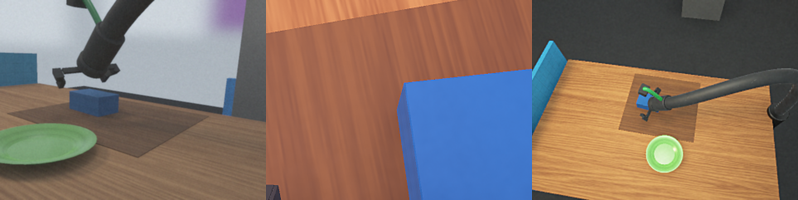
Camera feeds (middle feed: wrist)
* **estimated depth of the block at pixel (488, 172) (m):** 0.180
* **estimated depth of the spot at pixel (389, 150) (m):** 0.223
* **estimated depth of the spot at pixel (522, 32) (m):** 0.251
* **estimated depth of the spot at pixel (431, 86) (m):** 0.190
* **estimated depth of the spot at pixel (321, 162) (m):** 0.218
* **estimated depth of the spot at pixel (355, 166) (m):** 0.219
